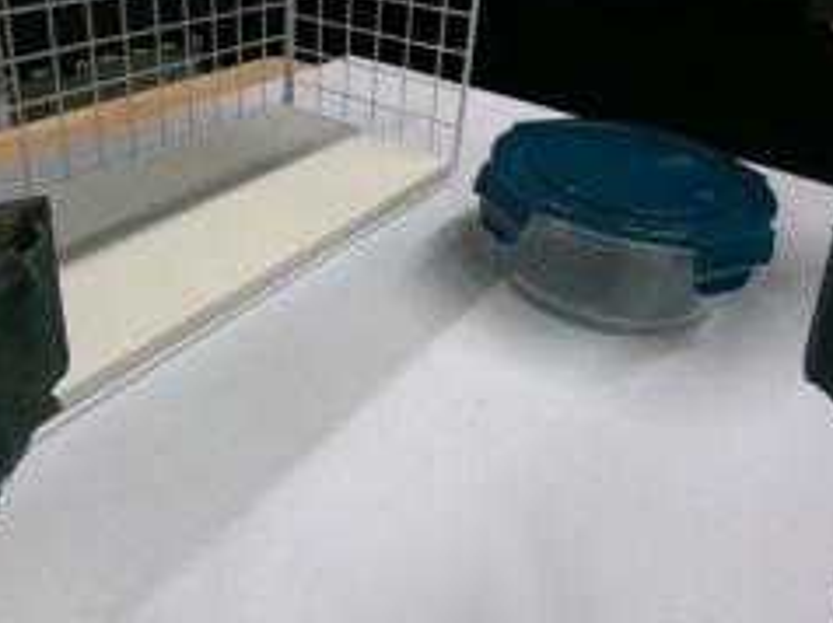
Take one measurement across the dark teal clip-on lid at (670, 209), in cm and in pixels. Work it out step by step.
Physical size ≈ 14.8 cm
Edge pixels: (487, 163), (772, 235)
Size in the image = √((772 - 487)² + (235 - 163)²) = 294 px
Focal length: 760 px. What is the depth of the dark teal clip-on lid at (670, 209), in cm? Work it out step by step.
Depth = focal length · physical size / size in the image = 760 · 14.8 / 294 = 38.3 cm
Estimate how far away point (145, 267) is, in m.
0.382
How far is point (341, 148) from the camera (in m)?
0.538
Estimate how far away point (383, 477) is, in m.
0.290
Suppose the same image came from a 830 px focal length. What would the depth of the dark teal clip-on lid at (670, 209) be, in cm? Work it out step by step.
Depth = focal length · physical size / size in the image = 830 · 14.8 / 294 = 41.8 cm
